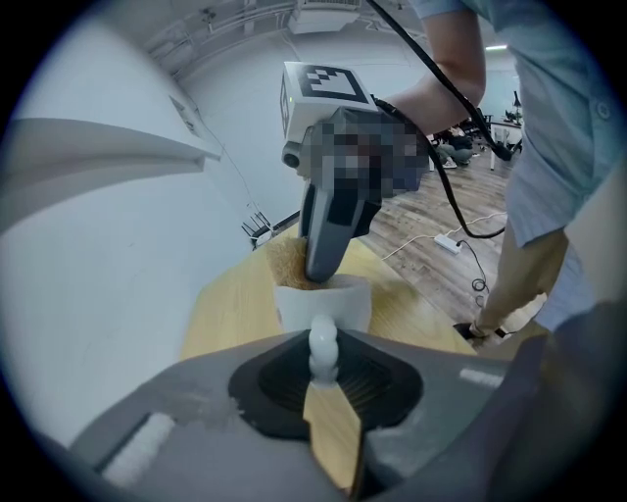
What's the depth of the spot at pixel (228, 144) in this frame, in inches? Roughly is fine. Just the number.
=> 60
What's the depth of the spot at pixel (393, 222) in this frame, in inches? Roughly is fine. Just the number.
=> 46
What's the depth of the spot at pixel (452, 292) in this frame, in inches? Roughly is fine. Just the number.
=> 24
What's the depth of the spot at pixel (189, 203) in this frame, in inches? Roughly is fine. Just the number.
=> 29
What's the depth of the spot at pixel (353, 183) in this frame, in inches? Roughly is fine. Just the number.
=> 4
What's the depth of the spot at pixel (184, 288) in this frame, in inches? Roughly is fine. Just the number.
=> 18
